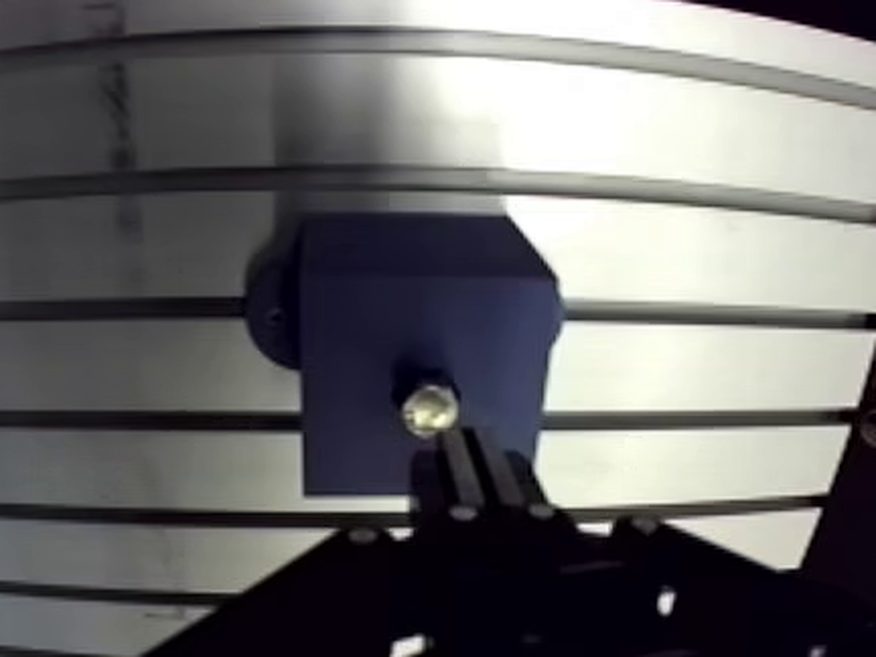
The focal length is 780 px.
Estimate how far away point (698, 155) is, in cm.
26.3
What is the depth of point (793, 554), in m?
0.353
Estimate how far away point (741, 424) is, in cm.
32.0
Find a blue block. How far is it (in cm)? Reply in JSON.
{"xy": [366, 319], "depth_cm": 22.0}
